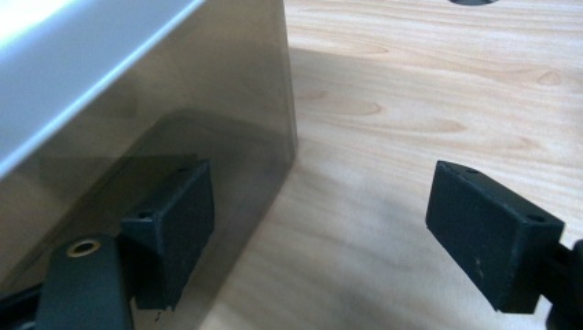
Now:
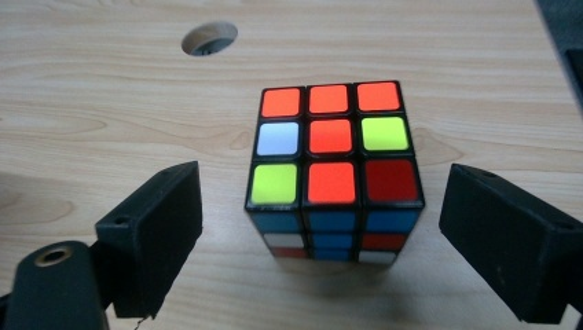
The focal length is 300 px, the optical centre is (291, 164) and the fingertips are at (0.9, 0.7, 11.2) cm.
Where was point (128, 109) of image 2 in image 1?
[405, 41]
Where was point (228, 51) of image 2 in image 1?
[502, 3]
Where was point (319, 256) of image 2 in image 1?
out of view
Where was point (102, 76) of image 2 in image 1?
[366, 13]
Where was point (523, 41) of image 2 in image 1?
out of view
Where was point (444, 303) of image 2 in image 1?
out of view
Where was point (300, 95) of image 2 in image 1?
out of view
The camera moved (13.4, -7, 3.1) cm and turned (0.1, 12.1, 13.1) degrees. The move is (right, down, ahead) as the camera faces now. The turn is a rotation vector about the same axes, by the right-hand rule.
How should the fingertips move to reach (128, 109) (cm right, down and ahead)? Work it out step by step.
In image 1: (405, 41)
Lens distortion: small
Without the rotation = (405, 41) rotated by (-0.1, -12.1, -13.1) degrees = (309, 33)
Parallax in x = 309 - 128 = 181 px
Pixels from centre = 309 - 291 = 18 px
Depth = (focal length × move right - pixels from centre × move ahead) / parallax = (300 × 13.4 - 18 × 3.1) / 181 = (4020 - 55.8) / 181 = 3964.2 / 181 = 21.9 cm
Right of the camera = (x - centre x) × depth / focal length = (128 - 291) × 21.9 / 300 = -11.9 cm
Down from the camera = (y - centre y) × depth / focal length = (109 - 164) × 21.9 / 300 = -4.0 cm
Offset = (right, down, depth) - fingertips = (-11.9, -4.0, 21.9) - (0.9, 0.7, 11.2) = (-12.8, -4.7, 10.7) cm
If I closed now, would that point be between the fingertips? no
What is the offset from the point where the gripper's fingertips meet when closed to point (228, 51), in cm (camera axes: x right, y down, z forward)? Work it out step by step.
In image 1: (502, 3)
Lens distortion: small
Without the rotation = (502, 3) rotated by (-0.1, -12.1, -13.1) degrees = (383, -13)
Parallax in x = 383 - 228 = 155 px
Pixels from centre = 383 - 291 = 92 px
Depth = (focal length × move right - pixels from centre × move ahead) / parallax = (300 × 13.4 - 92 × 3.1) / 155 = (4020 - 285.2) / 155 = 3734.8 / 155 = 24.1 cm
Right of the camera = (x - centre x) × depth / focal length = (228 - 291) × 24.1 / 300 = -5.1 cm
Down from the camera = (y - centre y) × depth / focal length = (51 - 164) × 24.1 / 300 = -9.1 cm
Offset = (right, down, depth) - fingertips = (-5.1, -9.1, 24.1) - (0.9, 0.7, 11.2) = (-6.0, -9.8, 12.9) cm
If I closed now, would that point be between the fingertips? no
